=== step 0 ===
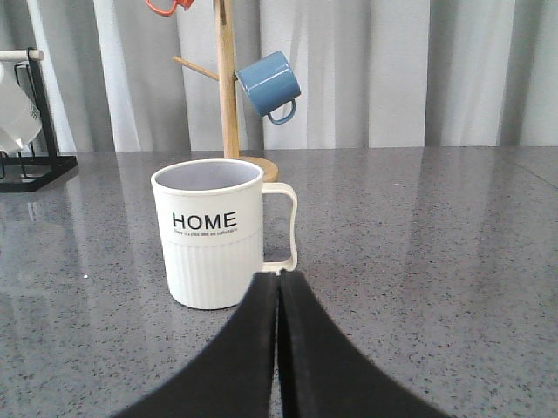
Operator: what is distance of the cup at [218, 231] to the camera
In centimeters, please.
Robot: 29.5 cm
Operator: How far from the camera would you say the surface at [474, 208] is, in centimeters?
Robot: 49.0 cm
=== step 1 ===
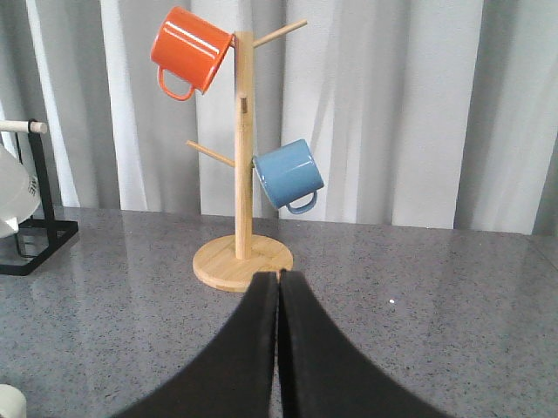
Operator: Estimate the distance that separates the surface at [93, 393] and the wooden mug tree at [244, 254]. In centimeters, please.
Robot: 23.7 cm
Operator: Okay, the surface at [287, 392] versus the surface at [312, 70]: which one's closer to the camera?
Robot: the surface at [287, 392]
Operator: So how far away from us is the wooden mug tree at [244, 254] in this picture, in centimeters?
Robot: 55.3 cm
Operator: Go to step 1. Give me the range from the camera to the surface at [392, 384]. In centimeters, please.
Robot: 6.6 cm
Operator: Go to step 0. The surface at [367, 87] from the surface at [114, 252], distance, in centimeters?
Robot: 49.4 cm
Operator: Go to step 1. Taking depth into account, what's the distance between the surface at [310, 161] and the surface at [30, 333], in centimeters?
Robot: 34.4 cm
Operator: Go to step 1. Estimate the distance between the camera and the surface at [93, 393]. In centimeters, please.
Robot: 36.6 cm
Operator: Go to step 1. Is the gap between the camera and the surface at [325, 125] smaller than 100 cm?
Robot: yes
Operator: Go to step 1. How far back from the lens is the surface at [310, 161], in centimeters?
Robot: 49.8 cm
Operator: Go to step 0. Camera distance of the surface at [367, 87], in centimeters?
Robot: 71.9 cm
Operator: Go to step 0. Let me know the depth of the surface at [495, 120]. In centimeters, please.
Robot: 72.5 cm
